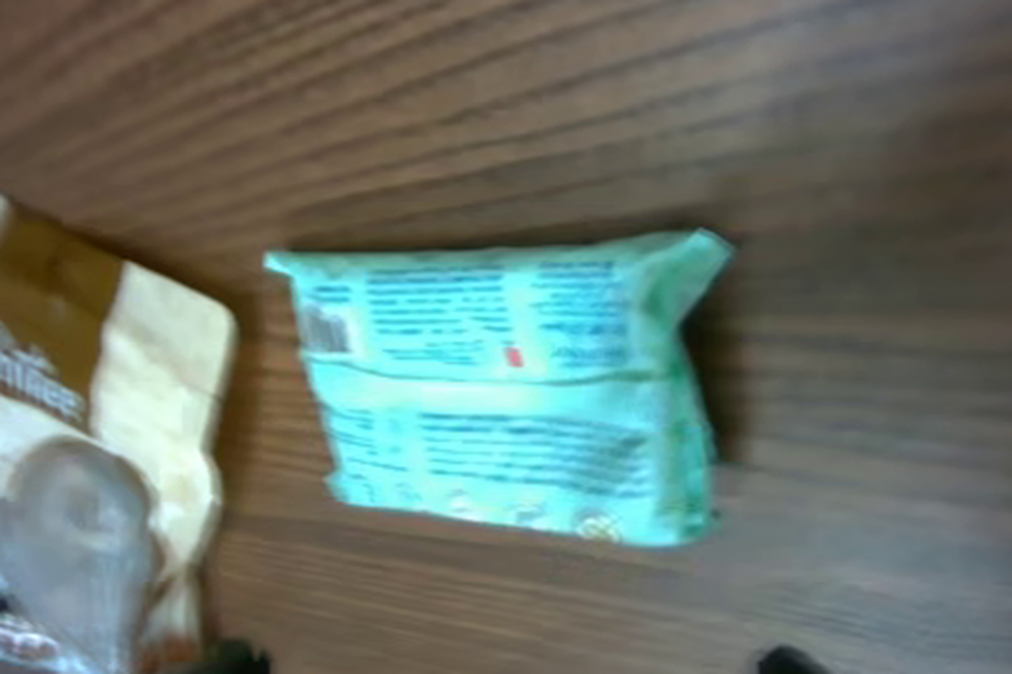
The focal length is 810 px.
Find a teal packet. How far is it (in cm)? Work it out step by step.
Pixel: (496, 358)
Opposite edges: (497, 251), (511, 525)
Span in the image = sqrt((511 - 497)**2 + (525 - 251)**2) = 274 px
Real span ~ 6.8 cm
Distance from the camera = focal length * real span / span in the image = 810 * 6.8 / 274 = 20.1 cm
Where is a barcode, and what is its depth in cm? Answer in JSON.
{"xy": [323, 325], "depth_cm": 21.3}
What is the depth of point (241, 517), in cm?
29.7
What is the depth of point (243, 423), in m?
0.28
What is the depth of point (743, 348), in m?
0.19
